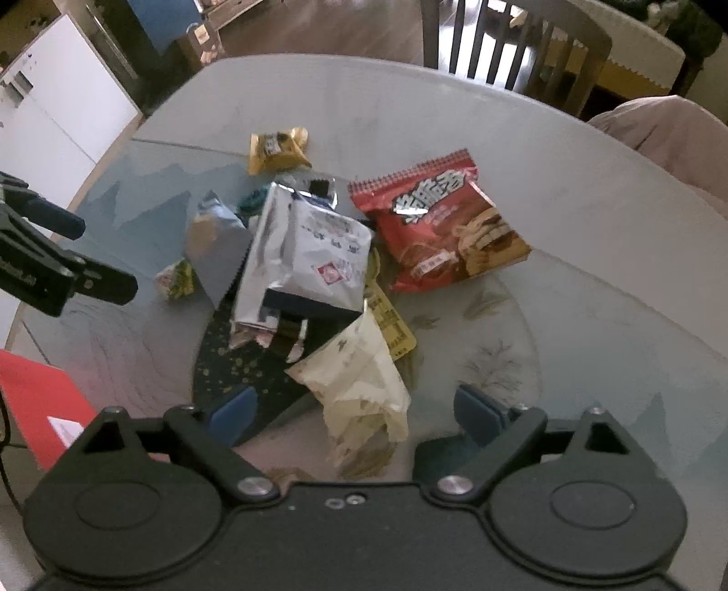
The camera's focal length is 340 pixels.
Where along the depth axis is the point at (x=488, y=40), counting from the camera in millimetres? Answer in JSON.
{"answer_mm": 1399}
Where along the depth axis is the point at (x=601, y=137), counting from the camera in millimetres? Answer in JSON.
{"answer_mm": 252}
Where along the depth axis is the point at (x=488, y=407), counting from the camera in millimetres? Answer in JSON.
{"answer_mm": 103}
Where along the depth axis is the point at (x=444, y=100), counting from the camera in millimetres? Answer in JSON.
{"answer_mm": 284}
Where along the depth axis is the point at (x=127, y=350), counting from the camera in millimetres? Answer in JSON.
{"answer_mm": 246}
Where along the depth axis is the point at (x=154, y=356), counting from the camera in millimetres? Answer in JSON.
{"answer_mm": 241}
Need depth of the point at (x=307, y=287) from the camera. In millimetres, please. Answer in JSON.
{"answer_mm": 189}
How far is the point at (x=307, y=287) from the point at (x=127, y=350) in millimetres? Answer in JSON.
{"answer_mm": 189}
